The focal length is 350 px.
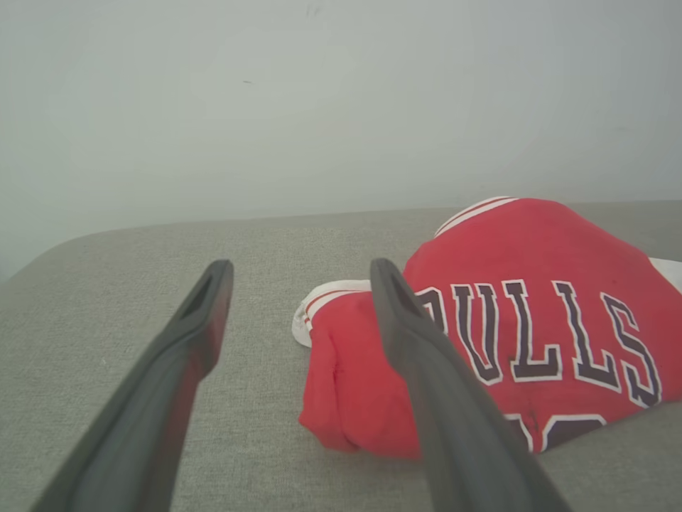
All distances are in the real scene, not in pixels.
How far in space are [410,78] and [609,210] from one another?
1.105 ft

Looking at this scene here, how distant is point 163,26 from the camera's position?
464 mm

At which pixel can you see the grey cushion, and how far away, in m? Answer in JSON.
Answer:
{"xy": [74, 355], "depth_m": 0.251}

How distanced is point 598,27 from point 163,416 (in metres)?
0.743

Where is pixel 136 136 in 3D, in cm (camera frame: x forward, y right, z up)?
(53.6, -33.8, 19.7)

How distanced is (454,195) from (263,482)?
579 millimetres

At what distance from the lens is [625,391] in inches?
8.03

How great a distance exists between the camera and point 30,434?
0.653 feet

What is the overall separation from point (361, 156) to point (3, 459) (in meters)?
0.557

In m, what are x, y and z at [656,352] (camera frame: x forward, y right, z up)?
(0.218, 0.192, -0.059)

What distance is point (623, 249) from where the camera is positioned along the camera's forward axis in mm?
258

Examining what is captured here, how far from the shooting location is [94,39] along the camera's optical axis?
0.460m

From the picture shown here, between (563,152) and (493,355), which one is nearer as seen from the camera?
(493,355)

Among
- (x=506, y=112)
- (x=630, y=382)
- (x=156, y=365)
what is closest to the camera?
(x=156, y=365)

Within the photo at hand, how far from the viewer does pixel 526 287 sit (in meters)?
0.224

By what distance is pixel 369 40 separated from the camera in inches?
19.91

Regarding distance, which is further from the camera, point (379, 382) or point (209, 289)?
point (379, 382)

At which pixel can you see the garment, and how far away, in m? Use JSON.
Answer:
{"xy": [536, 284], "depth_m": 0.226}

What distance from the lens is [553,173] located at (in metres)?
0.650
